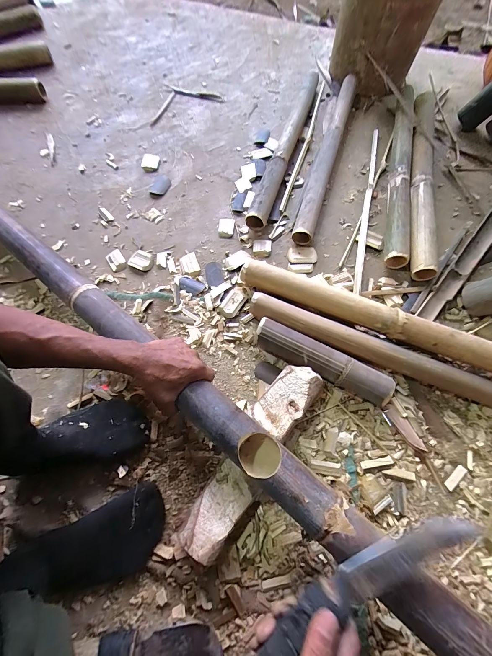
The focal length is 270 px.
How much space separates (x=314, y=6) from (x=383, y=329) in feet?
6.197

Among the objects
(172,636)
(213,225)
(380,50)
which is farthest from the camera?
(380,50)

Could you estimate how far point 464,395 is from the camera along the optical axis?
1.625 ft

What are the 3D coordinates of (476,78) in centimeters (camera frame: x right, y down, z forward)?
(78.2, -84.7, 90.2)

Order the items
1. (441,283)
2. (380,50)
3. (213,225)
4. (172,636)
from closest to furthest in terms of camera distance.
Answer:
(172,636)
(441,283)
(213,225)
(380,50)

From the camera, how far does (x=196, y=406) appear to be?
411 mm

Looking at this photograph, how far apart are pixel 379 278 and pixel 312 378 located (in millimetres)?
320

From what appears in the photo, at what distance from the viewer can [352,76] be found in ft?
2.659

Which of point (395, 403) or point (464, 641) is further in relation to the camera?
point (395, 403)

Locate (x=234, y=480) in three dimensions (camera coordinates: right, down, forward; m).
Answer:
(-0.019, 0.243, 0.424)

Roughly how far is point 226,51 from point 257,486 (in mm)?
1352

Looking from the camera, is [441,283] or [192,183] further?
[192,183]

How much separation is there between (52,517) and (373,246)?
2.729 feet

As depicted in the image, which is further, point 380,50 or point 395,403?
point 380,50

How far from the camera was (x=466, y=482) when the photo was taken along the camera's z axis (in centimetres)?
45.6

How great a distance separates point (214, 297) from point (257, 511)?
1.353 ft

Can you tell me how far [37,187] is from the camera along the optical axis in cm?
73.1

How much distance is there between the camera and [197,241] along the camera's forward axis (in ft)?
2.165

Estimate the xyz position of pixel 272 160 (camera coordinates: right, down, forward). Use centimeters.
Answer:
(6.9, -44.0, 69.7)

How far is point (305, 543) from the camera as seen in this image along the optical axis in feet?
1.423

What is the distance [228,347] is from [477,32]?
203.8 cm

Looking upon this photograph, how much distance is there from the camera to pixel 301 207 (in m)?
0.651

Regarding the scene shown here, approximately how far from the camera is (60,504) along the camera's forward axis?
454mm
